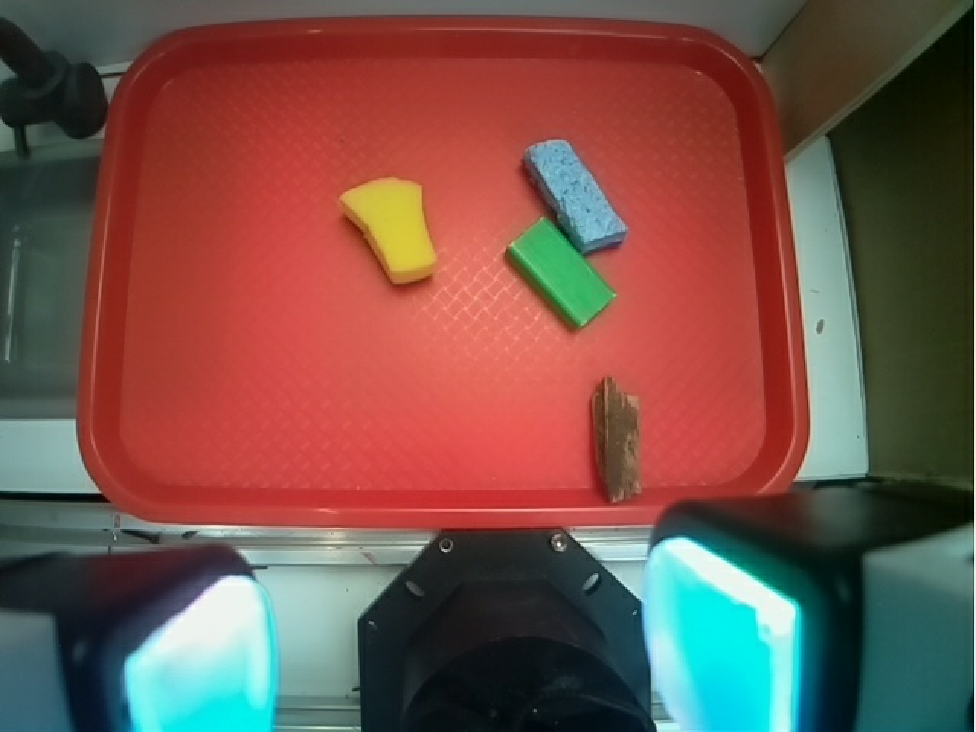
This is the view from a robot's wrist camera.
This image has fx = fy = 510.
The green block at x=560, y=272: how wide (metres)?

about 0.031 metres

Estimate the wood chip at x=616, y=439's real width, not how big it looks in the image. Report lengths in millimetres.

about 25 millimetres

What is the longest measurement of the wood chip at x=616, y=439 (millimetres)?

about 65 millimetres

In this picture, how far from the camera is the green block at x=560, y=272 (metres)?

about 0.278 metres

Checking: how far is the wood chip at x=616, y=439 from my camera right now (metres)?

about 0.269 metres

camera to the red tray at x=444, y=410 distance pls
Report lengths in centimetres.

about 28.4 centimetres

